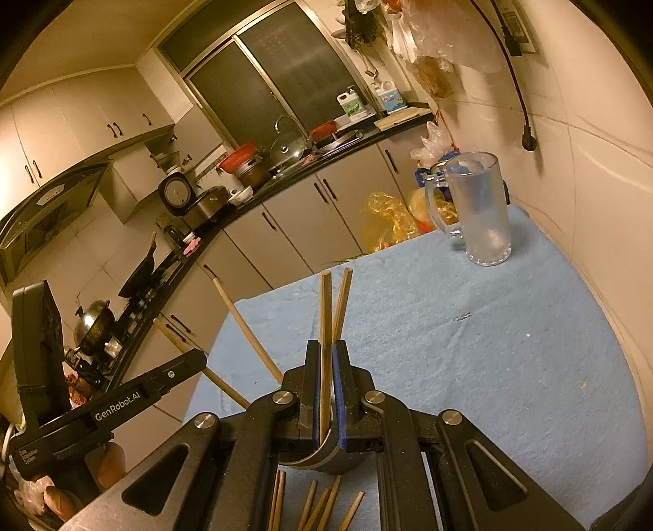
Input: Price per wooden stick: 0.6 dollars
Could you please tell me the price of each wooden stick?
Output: 0.6 dollars
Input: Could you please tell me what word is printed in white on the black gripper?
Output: GenrobotAI
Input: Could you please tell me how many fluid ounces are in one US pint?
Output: There are 16 US fluid ounces in one US pint.
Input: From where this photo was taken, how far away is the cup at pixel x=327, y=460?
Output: 17.5cm
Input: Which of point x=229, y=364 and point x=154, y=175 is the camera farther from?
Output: Point x=154, y=175
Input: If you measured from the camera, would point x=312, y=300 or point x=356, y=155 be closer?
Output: Point x=312, y=300
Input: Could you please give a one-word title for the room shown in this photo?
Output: Kitchen
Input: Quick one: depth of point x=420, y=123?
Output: 98.2cm
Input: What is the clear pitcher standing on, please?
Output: A blue cloth-covered table
